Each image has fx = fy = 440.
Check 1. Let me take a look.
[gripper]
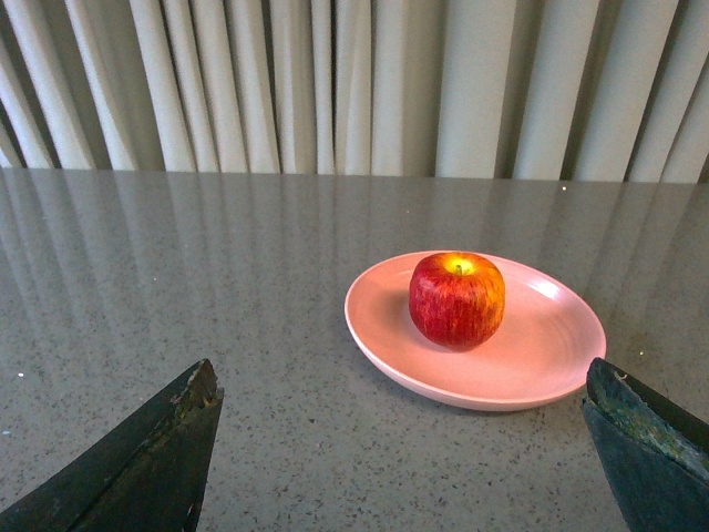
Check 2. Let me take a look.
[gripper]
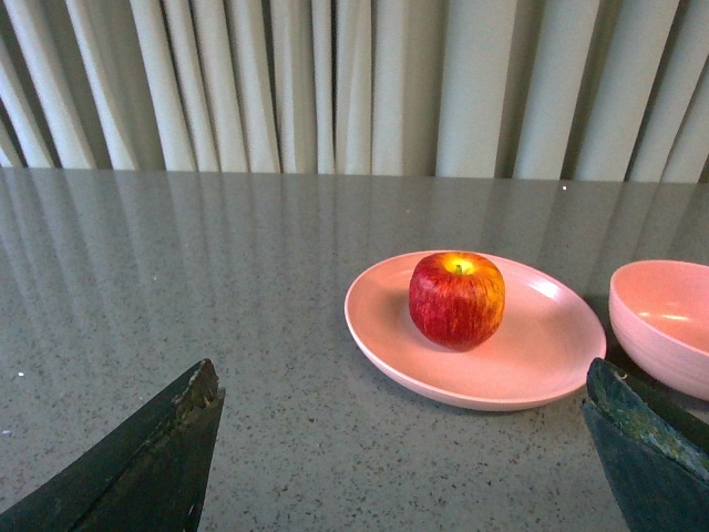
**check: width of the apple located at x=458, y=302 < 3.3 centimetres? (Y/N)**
N.

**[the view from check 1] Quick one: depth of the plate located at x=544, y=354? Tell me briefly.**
33.1 centimetres or so.

